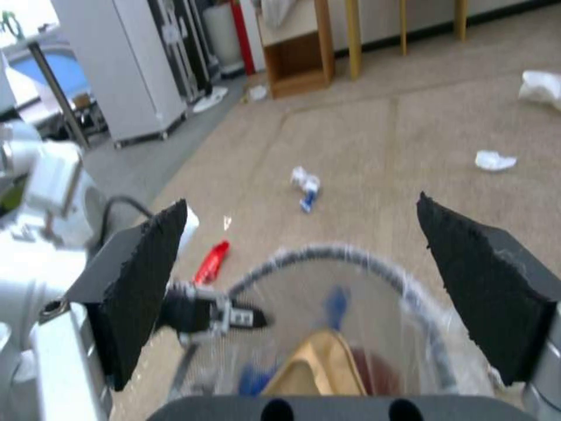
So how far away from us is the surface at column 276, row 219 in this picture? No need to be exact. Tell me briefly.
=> Approximately 104 cm.
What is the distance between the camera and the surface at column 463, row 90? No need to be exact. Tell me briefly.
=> It's 127 cm away.
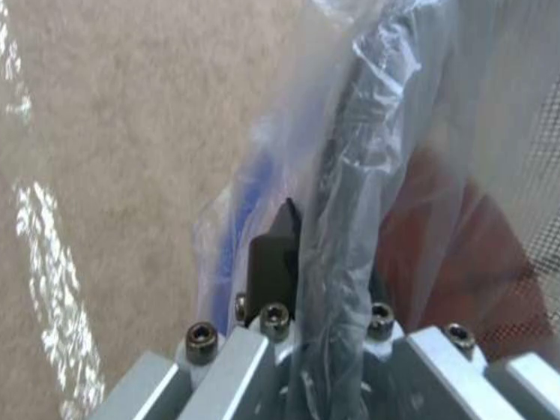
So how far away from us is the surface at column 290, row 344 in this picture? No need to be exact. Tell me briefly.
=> Approximately 9 cm.
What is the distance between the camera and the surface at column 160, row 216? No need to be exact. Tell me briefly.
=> It's 42 cm away.
